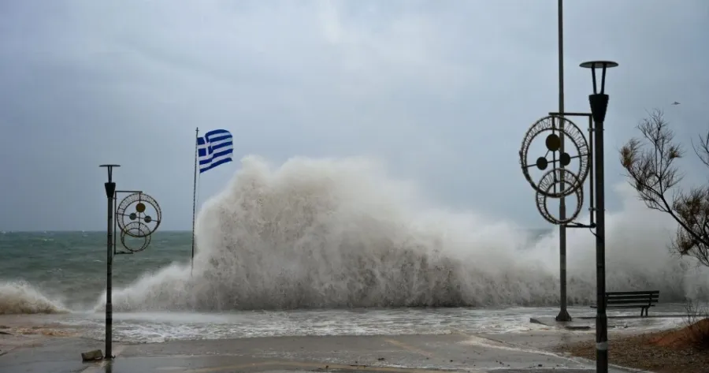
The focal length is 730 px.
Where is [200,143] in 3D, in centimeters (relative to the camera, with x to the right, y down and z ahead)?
(-528, -146, 2497)

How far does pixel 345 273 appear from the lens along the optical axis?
27.2 metres

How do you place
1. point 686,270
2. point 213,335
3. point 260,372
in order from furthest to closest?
point 686,270 → point 213,335 → point 260,372

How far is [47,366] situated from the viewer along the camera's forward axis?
1296cm

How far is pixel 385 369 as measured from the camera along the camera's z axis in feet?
40.8

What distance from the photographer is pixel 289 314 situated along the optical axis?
76.2ft

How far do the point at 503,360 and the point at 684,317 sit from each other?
9.15 meters

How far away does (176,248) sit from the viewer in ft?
262

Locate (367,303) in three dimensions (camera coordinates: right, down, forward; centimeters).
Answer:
(47, 428, 2655)

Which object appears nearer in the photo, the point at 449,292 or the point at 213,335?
the point at 213,335

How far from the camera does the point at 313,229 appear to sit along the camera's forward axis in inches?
1107

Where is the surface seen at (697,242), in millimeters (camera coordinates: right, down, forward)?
(6348, 1035, 13484)

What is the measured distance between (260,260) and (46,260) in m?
38.2

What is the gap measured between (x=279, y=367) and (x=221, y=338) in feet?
14.8

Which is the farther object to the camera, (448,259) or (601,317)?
(448,259)

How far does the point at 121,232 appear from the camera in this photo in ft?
46.3

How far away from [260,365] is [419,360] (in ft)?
9.48

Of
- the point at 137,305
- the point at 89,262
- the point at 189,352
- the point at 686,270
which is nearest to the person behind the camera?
the point at 189,352

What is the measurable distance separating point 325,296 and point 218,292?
384 centimetres

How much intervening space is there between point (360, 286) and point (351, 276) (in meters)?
0.54

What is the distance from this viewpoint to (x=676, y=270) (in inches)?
1220

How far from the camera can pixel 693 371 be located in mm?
11742
